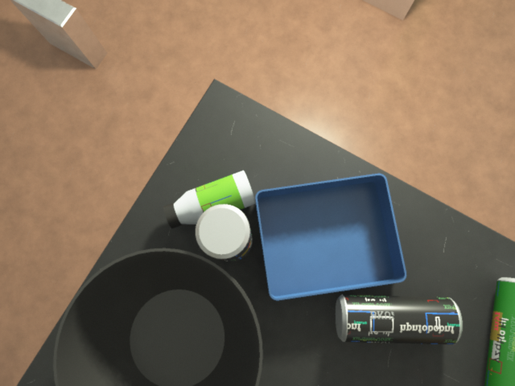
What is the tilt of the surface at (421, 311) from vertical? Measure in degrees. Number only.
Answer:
64
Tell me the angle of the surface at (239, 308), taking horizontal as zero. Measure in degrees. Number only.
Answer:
60
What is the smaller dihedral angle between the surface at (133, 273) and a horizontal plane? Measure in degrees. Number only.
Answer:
65
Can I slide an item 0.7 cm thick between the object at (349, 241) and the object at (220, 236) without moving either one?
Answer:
yes
